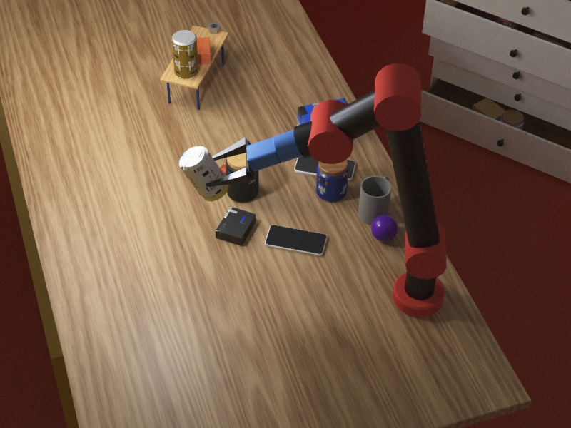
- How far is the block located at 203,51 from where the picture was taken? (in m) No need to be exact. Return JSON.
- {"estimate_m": 3.0}
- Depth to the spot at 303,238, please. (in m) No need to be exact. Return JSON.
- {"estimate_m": 2.7}
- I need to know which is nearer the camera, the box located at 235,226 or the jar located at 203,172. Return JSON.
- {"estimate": "jar"}
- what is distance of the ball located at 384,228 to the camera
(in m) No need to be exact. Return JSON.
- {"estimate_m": 2.7}
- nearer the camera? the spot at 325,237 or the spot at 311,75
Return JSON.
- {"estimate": "spot at 325,237"}
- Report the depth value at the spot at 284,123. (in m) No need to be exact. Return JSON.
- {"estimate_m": 3.0}
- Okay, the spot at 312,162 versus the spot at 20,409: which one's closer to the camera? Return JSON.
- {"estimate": "spot at 312,162"}
